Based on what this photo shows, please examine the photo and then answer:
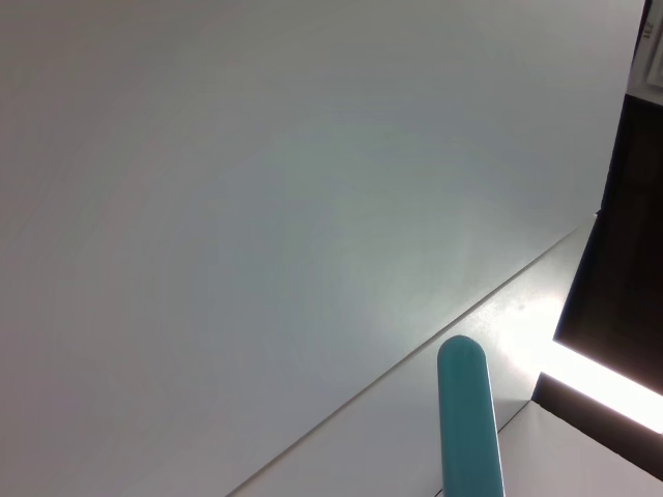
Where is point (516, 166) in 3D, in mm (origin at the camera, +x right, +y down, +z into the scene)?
(189, -84, 626)

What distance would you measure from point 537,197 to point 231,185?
16.83 inches

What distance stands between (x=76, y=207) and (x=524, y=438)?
85.1cm

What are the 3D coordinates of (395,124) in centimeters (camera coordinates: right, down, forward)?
(5.1, -9.2, 46.0)

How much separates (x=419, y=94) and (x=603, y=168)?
1.434 ft

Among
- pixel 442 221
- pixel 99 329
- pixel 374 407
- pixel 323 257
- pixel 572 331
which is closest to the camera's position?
pixel 99 329

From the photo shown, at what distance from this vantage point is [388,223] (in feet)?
1.679

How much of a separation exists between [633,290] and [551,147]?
5.748 ft

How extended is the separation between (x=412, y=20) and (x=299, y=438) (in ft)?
1.185

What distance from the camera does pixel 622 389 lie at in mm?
2072

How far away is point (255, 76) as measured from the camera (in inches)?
13.95

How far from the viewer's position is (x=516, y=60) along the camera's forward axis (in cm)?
53.9

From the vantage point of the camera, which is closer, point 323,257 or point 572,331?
point 323,257

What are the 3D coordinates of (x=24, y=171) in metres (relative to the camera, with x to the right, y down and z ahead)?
(-0.136, -0.036, 0.290)

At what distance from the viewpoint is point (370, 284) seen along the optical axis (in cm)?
53.4

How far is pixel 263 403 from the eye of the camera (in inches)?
19.75

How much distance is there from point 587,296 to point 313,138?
2137 mm

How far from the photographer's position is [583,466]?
92.4 centimetres

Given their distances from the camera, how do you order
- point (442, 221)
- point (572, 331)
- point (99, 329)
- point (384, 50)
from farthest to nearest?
point (572, 331) → point (442, 221) → point (384, 50) → point (99, 329)

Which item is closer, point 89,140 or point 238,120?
point 89,140

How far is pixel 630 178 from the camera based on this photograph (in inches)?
80.33

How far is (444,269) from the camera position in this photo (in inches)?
24.31

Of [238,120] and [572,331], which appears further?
[572,331]
